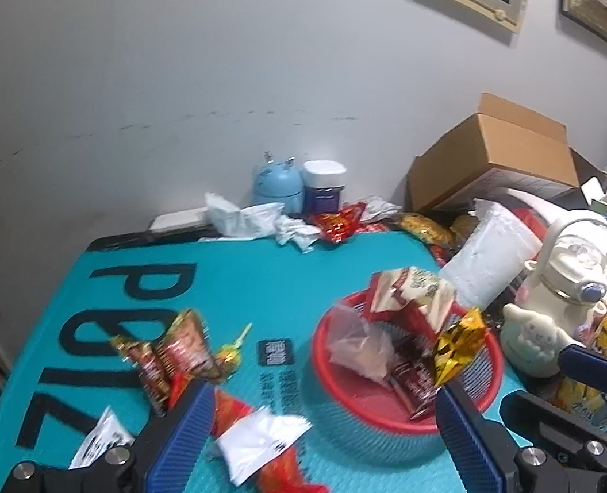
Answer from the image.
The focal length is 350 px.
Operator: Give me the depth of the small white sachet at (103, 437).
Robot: Estimated at 22.5 cm.
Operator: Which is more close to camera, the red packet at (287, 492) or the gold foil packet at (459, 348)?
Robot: Pretty sure it's the red packet.
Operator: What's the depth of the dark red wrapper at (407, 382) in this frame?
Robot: Depth: 30.4 cm.
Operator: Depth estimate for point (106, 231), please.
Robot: Close to 60.4 cm.
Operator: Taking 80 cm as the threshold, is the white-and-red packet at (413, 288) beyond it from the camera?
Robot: no
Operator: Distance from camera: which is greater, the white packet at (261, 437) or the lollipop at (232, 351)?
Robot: the lollipop
